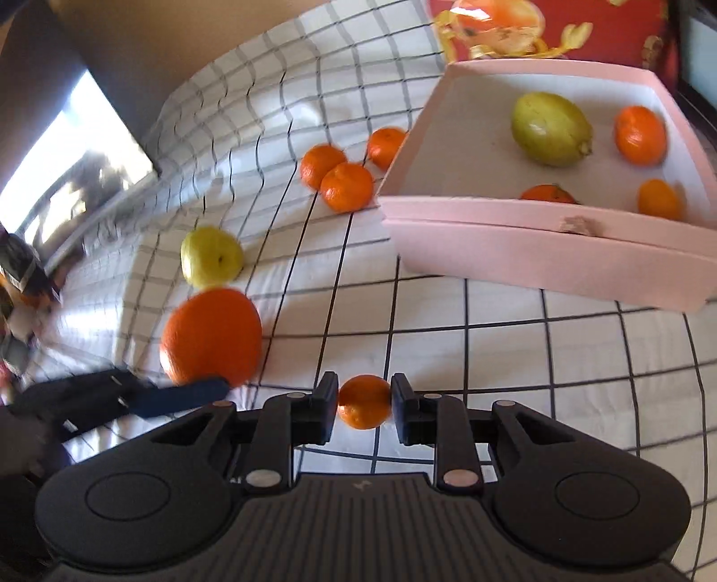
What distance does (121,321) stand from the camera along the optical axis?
1.127 ft

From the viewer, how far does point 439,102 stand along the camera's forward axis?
0.228m

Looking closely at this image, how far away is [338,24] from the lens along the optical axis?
29.7cm

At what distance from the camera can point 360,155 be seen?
33.7cm

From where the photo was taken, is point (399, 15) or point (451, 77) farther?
point (399, 15)

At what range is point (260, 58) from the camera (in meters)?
0.347

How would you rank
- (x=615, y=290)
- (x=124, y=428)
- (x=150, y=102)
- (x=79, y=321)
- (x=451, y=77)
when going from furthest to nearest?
(x=79, y=321) > (x=150, y=102) > (x=124, y=428) > (x=451, y=77) > (x=615, y=290)

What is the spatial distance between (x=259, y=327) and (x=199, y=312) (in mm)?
47

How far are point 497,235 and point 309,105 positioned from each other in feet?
0.961

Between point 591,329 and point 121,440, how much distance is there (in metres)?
0.419

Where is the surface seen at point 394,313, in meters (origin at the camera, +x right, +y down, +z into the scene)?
(0.021, 0.008, 0.216)

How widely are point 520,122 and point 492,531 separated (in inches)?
10.00

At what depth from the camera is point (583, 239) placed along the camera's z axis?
0.425 feet

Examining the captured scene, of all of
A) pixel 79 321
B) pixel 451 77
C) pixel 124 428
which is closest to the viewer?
pixel 451 77

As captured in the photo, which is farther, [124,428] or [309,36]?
[309,36]

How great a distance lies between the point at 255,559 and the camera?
1.44 inches

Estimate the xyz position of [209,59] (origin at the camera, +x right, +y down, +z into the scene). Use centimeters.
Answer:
(-21.6, -34.4, 34.5)

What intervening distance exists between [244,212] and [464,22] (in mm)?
323

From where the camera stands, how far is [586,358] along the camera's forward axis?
149 millimetres

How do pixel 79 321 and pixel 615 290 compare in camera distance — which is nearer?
pixel 615 290

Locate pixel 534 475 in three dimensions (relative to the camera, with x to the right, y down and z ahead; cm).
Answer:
(3.4, 3.5, 5.3)

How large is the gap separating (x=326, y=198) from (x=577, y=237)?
20.5 centimetres

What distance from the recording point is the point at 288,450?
0.066 metres
